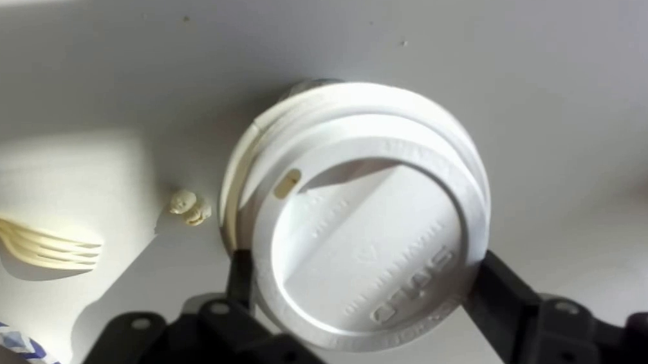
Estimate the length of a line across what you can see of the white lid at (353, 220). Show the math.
Real size ~ 8.9 cm
Edge pixels: (342, 350), (365, 83)
Apparent size = sqrt((365 - 342)**2 + (350 - 83)**2) = 268 px
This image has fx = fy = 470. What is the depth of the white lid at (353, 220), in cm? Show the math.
Depth = focal length * real size / apparent size = 470 * 8.9 / 268 = 15.6 cm
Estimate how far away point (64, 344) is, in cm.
32.8
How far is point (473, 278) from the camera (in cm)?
15.6
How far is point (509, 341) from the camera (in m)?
0.13
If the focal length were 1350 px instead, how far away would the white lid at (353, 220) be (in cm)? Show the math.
Depth = focal length * real size / apparent size = 1350 * 8.9 / 268 = 44.8 cm
